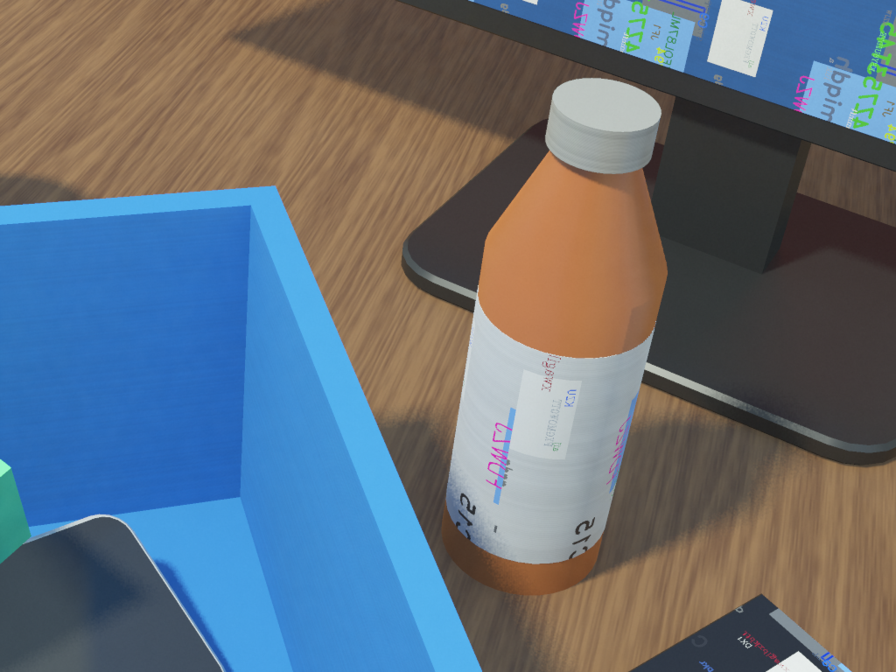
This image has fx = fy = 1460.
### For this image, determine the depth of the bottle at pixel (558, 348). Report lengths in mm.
about 416 mm

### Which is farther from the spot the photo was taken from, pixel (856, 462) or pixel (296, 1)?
pixel (296, 1)

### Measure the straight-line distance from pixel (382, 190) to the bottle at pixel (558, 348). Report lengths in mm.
about 266 mm

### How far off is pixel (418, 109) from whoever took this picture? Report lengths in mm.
about 730 mm

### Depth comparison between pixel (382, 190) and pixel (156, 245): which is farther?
pixel (382, 190)

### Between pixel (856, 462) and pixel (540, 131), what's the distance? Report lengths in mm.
about 242 mm

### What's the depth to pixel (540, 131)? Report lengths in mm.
about 706 mm

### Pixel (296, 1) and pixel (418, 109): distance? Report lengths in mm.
about 131 mm

